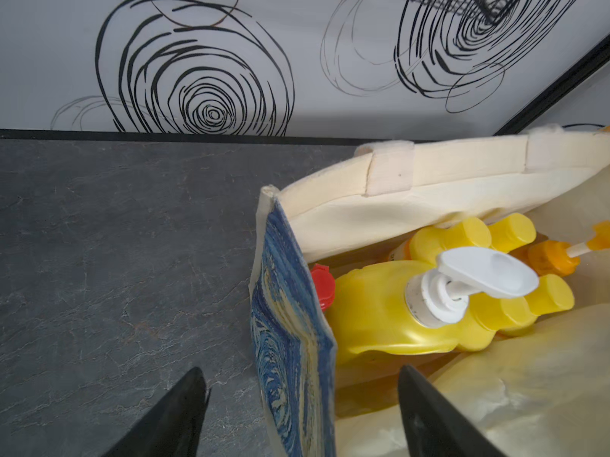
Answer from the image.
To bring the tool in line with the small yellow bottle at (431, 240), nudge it right.
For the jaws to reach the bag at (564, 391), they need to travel 0.181m right, 0.083m down and 0.048m forward.
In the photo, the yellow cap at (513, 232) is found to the right of the gripper.
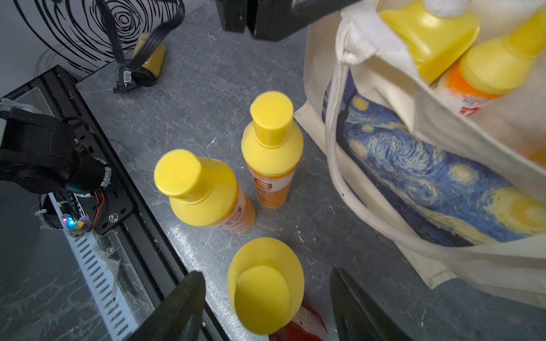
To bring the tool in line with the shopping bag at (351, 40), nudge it right.
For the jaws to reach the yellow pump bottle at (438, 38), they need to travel 0.150m right, 0.109m up and 0.137m forward.
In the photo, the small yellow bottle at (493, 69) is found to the right of the gripper.
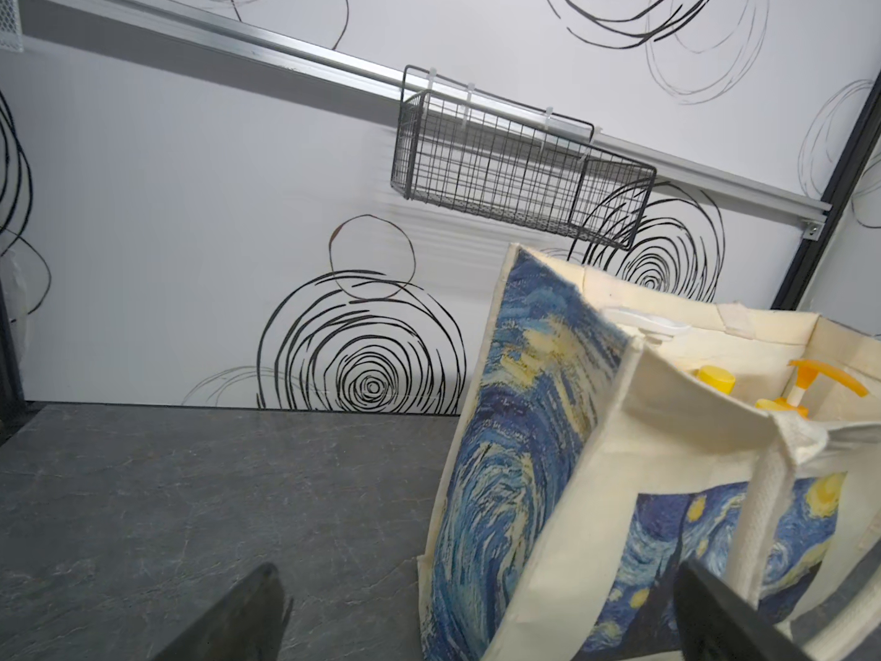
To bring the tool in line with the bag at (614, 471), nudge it right.
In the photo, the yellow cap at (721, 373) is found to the right of the gripper.
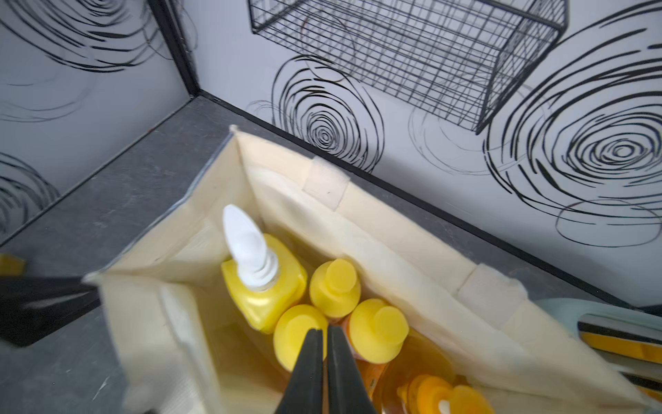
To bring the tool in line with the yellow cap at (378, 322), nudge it right.
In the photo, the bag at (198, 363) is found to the left of the gripper.
